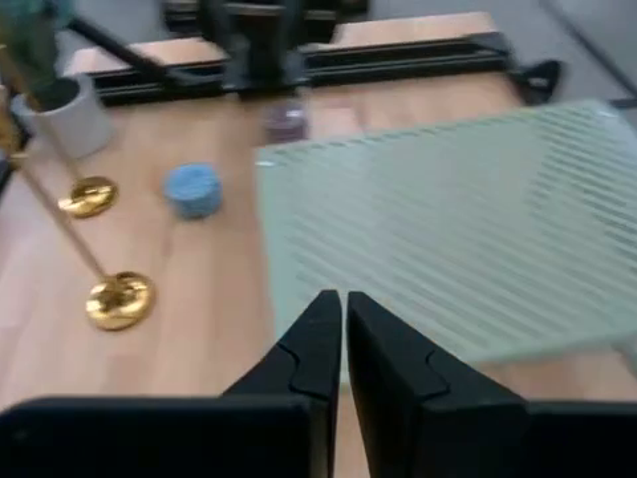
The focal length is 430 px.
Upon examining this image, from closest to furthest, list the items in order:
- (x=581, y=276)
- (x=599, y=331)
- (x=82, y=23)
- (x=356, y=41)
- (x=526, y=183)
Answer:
(x=599, y=331) < (x=581, y=276) < (x=526, y=183) < (x=82, y=23) < (x=356, y=41)

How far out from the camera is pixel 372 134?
0.377 metres

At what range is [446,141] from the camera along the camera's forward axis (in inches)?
14.53

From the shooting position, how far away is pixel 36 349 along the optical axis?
16.03 inches

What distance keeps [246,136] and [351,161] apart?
281mm

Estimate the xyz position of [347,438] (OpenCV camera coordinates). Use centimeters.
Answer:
(2.3, 16.3, 35.3)

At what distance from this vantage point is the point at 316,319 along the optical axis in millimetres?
86

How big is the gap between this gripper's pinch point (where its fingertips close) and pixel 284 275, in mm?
183

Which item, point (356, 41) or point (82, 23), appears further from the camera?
point (356, 41)

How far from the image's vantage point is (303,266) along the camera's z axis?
0.965 ft

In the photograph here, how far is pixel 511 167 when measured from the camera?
1.141 feet

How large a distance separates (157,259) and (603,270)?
0.408 metres

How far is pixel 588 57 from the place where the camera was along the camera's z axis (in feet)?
7.192

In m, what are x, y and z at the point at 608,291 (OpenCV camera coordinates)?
(0.183, 0.033, 0.275)

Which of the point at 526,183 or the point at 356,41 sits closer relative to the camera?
the point at 526,183

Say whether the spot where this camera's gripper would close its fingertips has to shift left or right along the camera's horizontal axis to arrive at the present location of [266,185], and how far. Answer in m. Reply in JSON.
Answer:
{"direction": "left", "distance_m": 0.050}

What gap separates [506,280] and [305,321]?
0.234 metres

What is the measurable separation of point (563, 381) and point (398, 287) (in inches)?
8.19

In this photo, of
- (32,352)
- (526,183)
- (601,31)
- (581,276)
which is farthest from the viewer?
(601,31)

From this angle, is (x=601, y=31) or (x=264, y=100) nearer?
(x=264, y=100)

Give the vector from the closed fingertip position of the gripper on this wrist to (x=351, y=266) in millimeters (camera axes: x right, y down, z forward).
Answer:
(14, 0, 184)

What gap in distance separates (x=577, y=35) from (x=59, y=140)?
266.5cm

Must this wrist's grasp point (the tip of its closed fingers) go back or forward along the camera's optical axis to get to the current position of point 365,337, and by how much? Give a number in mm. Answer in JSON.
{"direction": "back", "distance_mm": 24}

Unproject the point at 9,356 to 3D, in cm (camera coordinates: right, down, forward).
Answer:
(-29.8, 11.3, 40.3)

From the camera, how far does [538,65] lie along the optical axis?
0.615 metres

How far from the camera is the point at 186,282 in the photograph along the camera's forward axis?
450 millimetres

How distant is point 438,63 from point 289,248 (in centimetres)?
49.7
